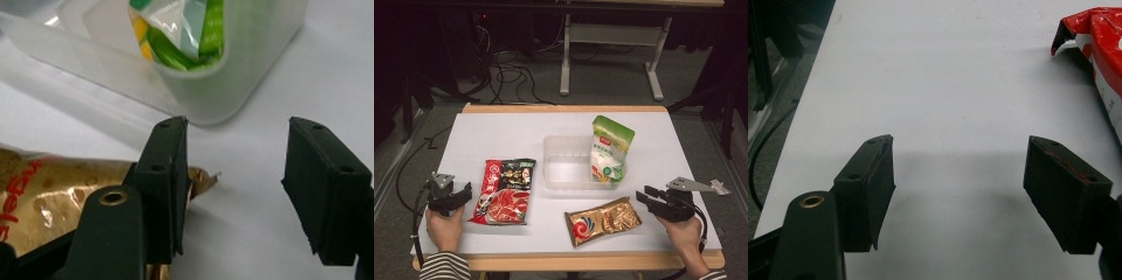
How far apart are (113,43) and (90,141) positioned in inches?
2.48

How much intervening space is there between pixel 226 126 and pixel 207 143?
0.017m

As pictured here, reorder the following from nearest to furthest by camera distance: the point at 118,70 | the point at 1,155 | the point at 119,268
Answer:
the point at 119,268 → the point at 1,155 → the point at 118,70

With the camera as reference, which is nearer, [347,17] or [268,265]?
[268,265]

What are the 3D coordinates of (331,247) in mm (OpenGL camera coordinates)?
(34, -25, -78)

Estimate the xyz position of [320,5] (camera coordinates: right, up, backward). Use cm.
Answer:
(10.4, 10.5, -25.1)

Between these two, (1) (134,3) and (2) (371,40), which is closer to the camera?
(1) (134,3)

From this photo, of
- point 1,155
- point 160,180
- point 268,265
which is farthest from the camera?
point 1,155

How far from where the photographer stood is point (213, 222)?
6.55 inches

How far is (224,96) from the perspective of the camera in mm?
176

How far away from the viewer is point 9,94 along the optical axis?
26.6 centimetres

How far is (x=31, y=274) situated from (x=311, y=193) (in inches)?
2.58

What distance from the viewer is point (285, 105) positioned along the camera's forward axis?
200 millimetres

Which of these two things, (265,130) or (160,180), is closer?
(160,180)

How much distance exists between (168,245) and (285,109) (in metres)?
0.141

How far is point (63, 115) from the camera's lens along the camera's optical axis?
23.8 centimetres

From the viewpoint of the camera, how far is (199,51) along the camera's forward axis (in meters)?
0.155

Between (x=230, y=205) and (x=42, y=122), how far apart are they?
14.8cm

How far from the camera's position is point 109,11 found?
196 mm

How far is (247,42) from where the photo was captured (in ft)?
0.529

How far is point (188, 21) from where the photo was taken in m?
0.156

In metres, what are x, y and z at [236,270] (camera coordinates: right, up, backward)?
(0.022, -0.058, -0.150)

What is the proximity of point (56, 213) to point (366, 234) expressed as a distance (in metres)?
0.126
